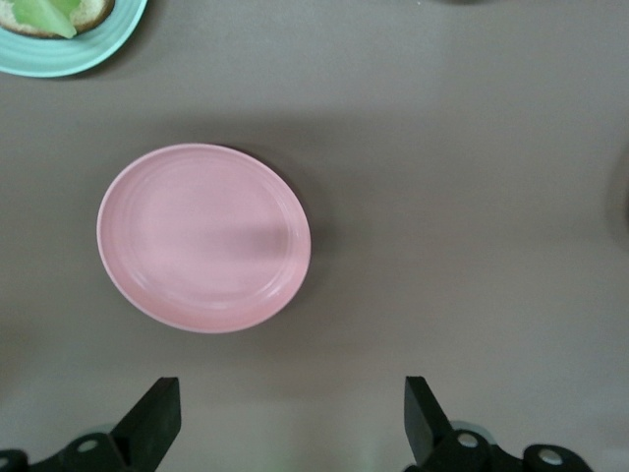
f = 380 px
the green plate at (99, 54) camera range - 29.8 cm.
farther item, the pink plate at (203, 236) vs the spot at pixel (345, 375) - The spot at pixel (345, 375).
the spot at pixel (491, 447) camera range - 10.2 cm.
